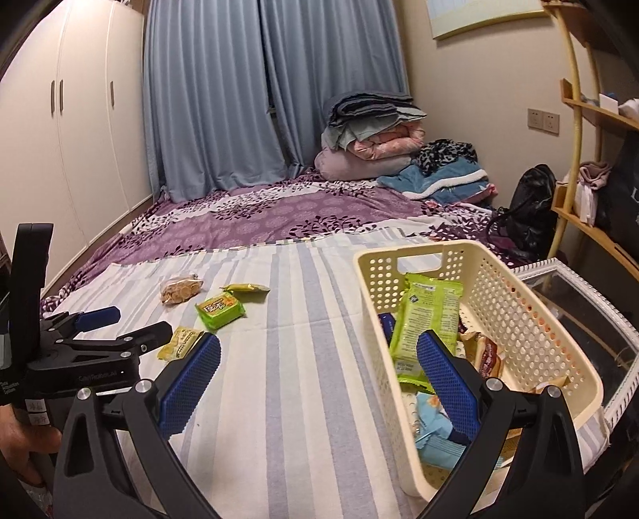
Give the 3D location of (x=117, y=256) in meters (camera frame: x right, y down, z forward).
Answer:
(-0.920, -0.030, 0.847)

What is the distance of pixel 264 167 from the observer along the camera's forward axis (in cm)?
147.8

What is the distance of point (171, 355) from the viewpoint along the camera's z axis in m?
0.298

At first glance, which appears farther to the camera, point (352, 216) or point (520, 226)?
point (352, 216)

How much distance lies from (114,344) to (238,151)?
1566 mm

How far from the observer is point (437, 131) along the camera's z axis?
128.1cm

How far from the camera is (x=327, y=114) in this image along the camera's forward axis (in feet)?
3.936

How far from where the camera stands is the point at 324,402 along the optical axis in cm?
23.8

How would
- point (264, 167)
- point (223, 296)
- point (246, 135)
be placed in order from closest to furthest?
1. point (223, 296)
2. point (246, 135)
3. point (264, 167)

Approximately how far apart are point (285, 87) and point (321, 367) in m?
1.543

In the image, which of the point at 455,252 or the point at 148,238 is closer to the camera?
the point at 455,252

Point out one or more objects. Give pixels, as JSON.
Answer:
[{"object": "cream perforated plastic basket", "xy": [531, 319]}]

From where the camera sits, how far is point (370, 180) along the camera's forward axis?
53.89 inches

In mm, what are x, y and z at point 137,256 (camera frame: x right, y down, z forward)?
(-758, -29, 824)

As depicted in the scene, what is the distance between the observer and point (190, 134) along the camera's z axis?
1.251 metres

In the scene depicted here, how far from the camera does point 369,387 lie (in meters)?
0.249

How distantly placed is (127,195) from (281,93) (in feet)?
3.671

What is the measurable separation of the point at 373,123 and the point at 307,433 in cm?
135.3
